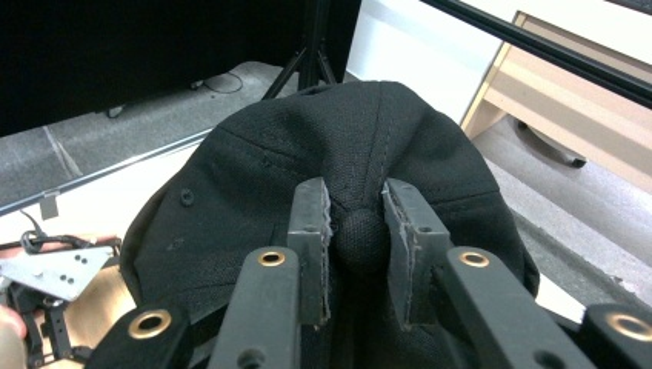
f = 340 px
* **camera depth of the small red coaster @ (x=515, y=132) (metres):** not in view
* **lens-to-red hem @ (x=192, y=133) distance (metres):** red hem not found
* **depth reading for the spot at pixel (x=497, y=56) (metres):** 1.29
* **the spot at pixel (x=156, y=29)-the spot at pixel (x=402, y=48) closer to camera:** spot at pixel (x=156, y=29)
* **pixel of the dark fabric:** (x=254, y=168)
